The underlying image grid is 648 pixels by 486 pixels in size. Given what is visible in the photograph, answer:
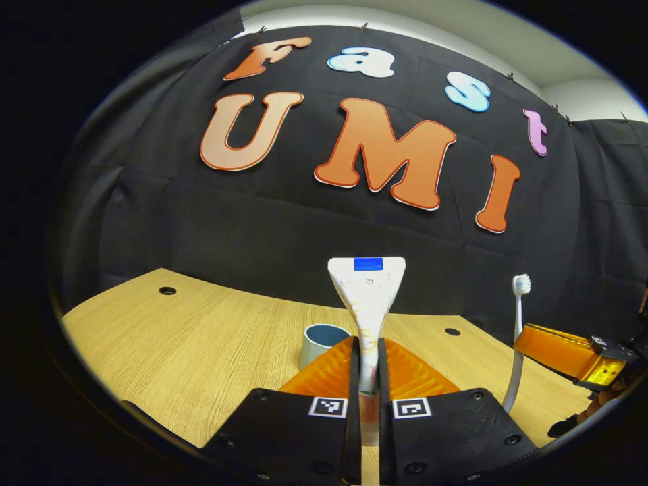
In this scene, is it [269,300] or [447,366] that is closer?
[447,366]

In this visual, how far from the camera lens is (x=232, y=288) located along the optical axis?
66.3 cm

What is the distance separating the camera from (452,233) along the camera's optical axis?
0.605 metres

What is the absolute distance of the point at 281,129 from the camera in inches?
21.88

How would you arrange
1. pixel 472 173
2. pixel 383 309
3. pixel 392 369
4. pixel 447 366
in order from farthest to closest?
1. pixel 472 173
2. pixel 447 366
3. pixel 383 309
4. pixel 392 369

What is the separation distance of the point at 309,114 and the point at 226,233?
1.566ft

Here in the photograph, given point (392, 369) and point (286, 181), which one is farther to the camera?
point (286, 181)

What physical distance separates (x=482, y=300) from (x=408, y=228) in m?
0.477

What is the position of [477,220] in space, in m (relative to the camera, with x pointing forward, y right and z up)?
(0.590, 0.511, 0.092)

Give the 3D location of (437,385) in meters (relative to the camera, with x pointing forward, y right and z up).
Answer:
(0.068, 0.048, -0.075)

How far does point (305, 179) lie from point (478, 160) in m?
0.584

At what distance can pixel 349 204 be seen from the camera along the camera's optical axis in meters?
0.597

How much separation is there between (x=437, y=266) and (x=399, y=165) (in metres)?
0.384

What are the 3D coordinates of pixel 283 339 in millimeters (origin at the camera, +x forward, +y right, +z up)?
(463, -105, -255)

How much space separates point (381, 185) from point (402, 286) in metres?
0.369

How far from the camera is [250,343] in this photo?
409 mm

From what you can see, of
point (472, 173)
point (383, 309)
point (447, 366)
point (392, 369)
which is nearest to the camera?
point (392, 369)

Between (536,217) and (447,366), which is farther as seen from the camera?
(536,217)

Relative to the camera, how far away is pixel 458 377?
34.5cm

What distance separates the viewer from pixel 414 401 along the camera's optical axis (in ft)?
0.186

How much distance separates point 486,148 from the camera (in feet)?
1.760

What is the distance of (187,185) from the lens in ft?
1.956

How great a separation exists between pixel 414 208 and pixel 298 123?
46.0cm
